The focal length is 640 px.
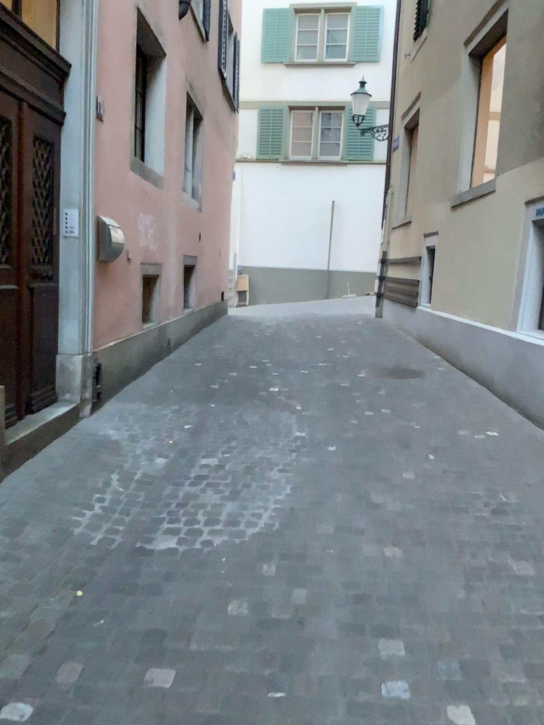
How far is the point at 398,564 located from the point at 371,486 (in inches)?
35.5

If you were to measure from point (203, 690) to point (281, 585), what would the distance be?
2.21 feet

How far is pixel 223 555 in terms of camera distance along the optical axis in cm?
287

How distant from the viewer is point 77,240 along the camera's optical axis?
461cm

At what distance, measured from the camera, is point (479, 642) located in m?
2.29

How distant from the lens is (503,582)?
269 centimetres

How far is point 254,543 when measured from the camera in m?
2.99

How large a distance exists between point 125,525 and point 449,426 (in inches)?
109

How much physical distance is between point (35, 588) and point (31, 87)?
2.83 metres

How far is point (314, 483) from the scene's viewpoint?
3737mm

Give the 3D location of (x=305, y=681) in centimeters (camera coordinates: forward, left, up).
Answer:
(207, -11, -102)

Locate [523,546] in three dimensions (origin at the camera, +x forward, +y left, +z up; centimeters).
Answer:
(303, -119, -87)

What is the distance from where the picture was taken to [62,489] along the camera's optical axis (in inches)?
134

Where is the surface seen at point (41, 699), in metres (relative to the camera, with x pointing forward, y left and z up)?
(1.97, 0.70, -1.03)

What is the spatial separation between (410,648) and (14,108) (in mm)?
3256

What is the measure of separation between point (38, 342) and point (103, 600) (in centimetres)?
199

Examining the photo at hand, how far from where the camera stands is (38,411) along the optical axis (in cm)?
396

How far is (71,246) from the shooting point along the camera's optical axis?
4.53m
